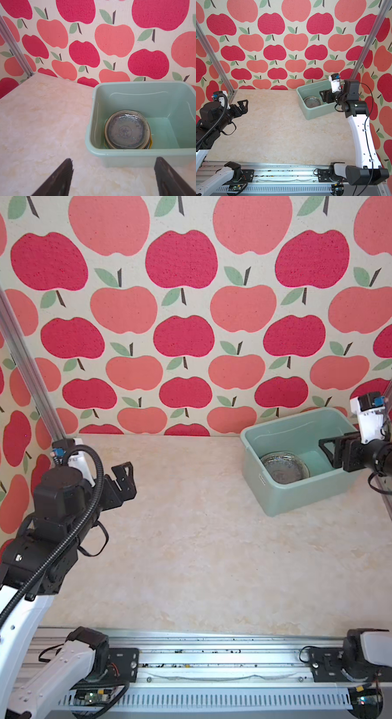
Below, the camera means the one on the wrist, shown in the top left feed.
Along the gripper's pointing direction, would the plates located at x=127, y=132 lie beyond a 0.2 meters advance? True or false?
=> True
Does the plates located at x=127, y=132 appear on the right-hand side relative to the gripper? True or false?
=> True
